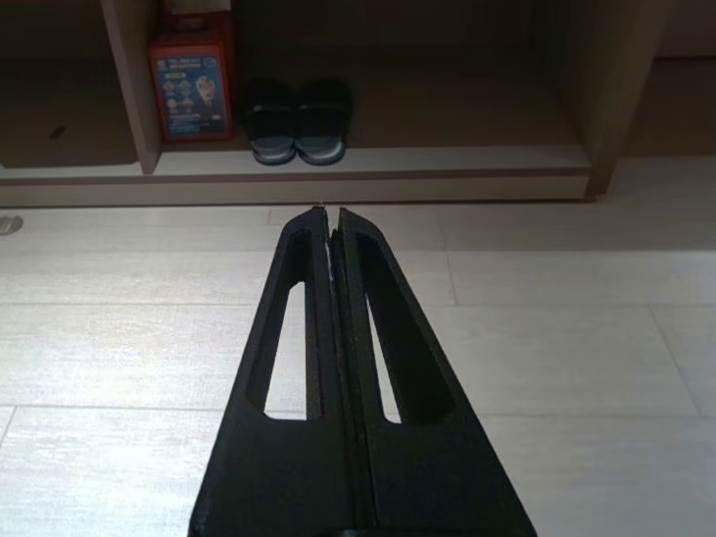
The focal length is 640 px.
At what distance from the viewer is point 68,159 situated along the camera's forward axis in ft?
3.834

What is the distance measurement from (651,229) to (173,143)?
87.5cm

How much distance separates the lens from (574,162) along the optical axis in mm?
1180

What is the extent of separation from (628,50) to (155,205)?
83.9cm

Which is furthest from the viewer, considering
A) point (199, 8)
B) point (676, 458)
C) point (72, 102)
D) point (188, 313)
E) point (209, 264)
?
point (72, 102)

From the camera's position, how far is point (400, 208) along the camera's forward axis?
3.928 ft

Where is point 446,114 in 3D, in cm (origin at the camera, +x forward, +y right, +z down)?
(129.1, 17.0, -30.7)

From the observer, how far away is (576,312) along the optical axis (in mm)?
1028

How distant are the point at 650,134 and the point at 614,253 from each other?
38.6cm

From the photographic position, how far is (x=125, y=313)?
994 mm

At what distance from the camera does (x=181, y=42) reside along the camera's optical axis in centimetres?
108.9

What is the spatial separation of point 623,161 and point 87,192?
3.391 ft

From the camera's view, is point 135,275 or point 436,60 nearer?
point 135,275

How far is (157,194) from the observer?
1.163 meters

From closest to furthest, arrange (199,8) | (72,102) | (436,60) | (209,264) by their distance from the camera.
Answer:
(209,264), (199,8), (72,102), (436,60)

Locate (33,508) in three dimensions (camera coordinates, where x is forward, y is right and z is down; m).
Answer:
(0.755, -0.405, 0.301)

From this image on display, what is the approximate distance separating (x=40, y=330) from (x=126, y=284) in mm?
157

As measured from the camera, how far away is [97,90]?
4.386 feet

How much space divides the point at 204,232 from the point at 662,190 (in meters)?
0.843

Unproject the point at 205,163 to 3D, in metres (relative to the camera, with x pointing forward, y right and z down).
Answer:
(1.160, -0.285, -0.197)

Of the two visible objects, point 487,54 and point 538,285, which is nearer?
point 538,285

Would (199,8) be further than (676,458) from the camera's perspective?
Yes

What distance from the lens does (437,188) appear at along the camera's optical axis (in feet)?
3.883
